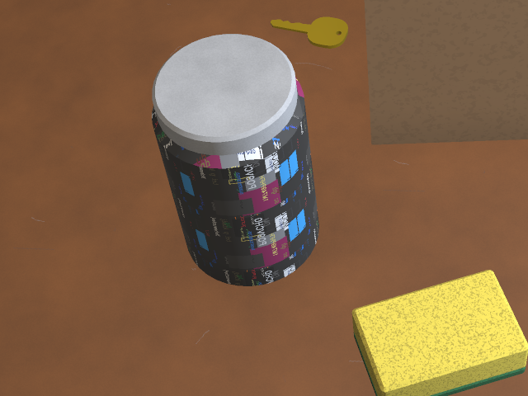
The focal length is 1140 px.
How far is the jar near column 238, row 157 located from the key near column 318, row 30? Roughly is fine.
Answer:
250 mm
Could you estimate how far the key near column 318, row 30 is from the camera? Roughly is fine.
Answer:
831 mm
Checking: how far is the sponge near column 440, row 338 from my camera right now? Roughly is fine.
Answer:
640 mm
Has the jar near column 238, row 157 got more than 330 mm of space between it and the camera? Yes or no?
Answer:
Yes
